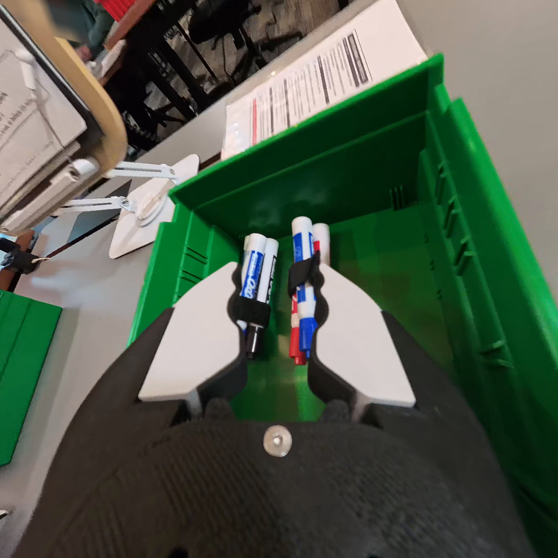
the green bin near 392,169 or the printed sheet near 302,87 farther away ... printed sheet
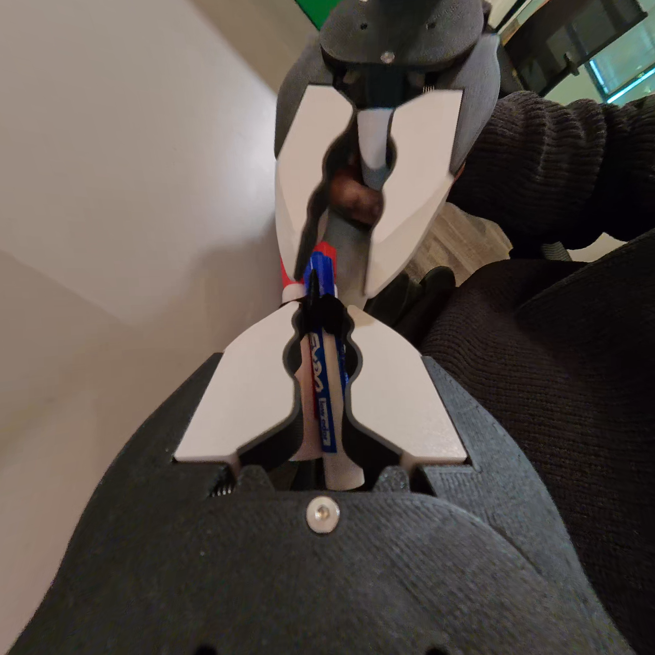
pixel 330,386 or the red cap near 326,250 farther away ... red cap near 326,250
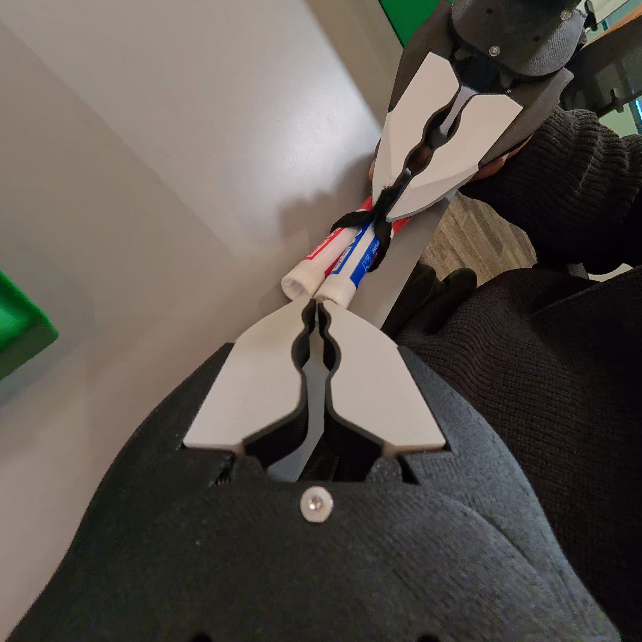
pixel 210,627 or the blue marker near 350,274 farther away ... blue marker near 350,274
